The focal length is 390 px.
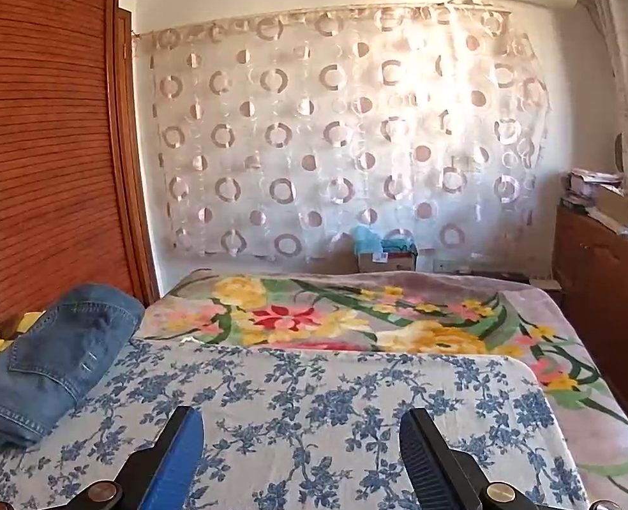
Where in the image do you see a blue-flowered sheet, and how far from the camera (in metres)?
[305,422], 0.336 metres

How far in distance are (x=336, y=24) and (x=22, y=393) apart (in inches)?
87.37

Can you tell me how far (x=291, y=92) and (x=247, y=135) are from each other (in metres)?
0.348

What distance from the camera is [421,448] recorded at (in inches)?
3.48

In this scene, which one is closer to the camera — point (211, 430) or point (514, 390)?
point (211, 430)

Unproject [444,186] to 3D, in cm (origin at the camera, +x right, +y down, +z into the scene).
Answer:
(72.1, -39.5, 211.3)

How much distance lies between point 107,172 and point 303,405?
120.8cm

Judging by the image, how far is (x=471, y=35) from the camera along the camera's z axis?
184.5 centimetres

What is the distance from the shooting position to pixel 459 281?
1.503 m

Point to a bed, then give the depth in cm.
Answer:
(624, 454), 55.7 cm

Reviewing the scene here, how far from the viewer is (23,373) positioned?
1.005 ft

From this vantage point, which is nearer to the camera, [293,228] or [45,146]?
[45,146]

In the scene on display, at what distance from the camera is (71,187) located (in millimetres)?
1044

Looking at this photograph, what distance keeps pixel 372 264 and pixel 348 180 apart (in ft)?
1.625

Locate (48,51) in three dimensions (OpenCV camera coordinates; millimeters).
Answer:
(-760, -642, 866)

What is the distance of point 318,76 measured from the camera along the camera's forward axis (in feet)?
6.694

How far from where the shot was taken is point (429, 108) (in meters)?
2.008

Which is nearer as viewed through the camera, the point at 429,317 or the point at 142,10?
the point at 429,317

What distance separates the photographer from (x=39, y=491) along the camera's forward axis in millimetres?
219
